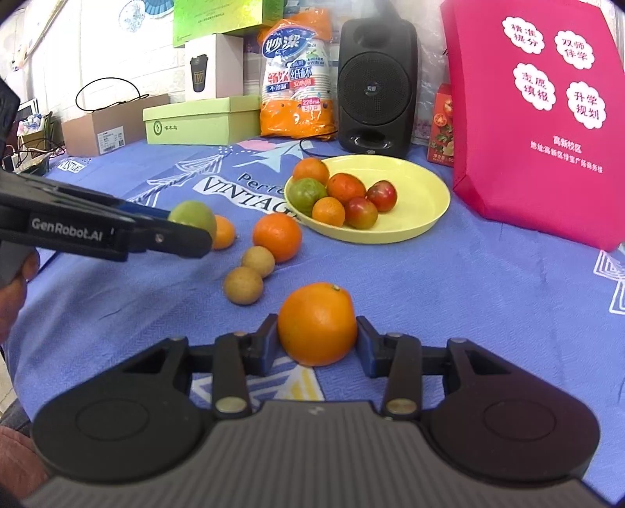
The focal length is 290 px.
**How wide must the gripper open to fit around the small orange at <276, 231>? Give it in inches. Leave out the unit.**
1.5

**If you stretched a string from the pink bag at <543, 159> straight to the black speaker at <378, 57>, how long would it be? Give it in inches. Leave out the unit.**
10.7

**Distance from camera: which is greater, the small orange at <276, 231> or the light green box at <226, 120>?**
light green box

